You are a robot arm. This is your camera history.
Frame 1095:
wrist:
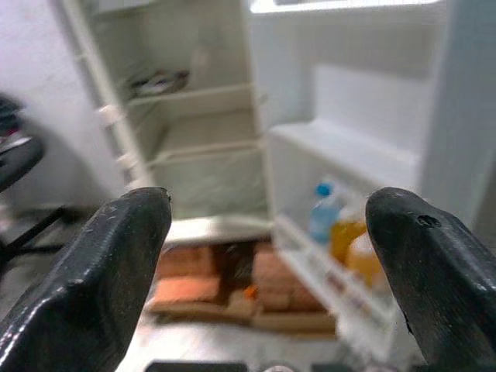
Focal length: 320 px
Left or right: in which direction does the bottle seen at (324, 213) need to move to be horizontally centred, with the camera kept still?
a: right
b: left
b

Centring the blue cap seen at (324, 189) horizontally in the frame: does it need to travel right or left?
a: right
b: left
b

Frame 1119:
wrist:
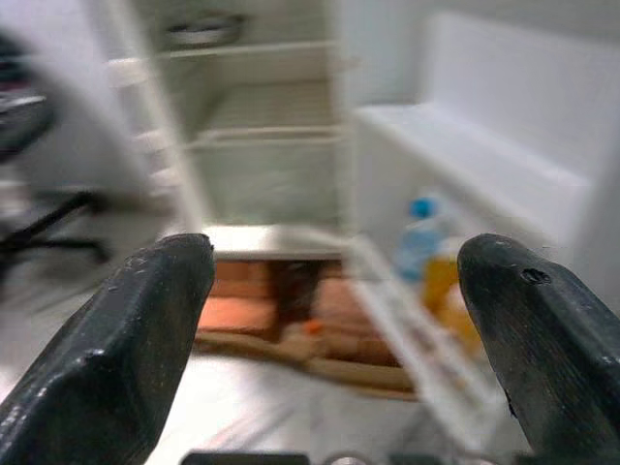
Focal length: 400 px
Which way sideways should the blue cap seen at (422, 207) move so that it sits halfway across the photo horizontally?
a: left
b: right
a

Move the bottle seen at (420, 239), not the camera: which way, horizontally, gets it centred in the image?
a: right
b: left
b

